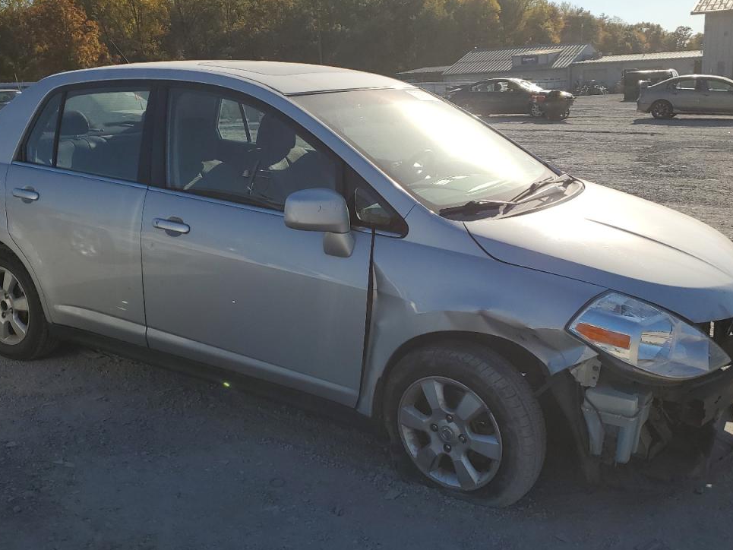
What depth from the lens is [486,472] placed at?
3199mm

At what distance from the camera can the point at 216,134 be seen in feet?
12.8

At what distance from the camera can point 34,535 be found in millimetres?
3057

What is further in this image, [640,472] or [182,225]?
[182,225]

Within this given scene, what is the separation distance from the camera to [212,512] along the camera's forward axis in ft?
10.6

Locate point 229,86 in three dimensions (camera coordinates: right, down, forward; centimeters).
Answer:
(-68, -94, 382)

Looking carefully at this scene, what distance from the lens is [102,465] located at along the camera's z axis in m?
3.61

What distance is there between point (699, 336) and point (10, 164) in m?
3.80

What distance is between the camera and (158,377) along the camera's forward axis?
4616 mm

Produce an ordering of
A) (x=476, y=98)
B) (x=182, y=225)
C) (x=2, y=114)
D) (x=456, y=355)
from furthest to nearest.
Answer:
(x=476, y=98)
(x=2, y=114)
(x=182, y=225)
(x=456, y=355)

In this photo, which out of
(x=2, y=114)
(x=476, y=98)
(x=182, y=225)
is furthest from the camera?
(x=476, y=98)

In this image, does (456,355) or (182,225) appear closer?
(456,355)

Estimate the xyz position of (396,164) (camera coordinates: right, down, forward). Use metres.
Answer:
(0.14, -0.51, 3.54)

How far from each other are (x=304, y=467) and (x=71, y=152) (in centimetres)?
221

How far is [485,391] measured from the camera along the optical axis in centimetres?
305

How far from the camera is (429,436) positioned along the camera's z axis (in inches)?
129

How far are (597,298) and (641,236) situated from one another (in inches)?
26.5

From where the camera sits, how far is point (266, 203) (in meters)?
3.58

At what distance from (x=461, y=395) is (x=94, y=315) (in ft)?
7.12

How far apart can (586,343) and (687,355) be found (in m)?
0.40

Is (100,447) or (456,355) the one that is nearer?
(456,355)

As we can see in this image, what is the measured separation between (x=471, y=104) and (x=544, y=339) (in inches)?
1135

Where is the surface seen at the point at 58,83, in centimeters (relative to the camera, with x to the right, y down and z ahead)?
(-181, -113, 449)
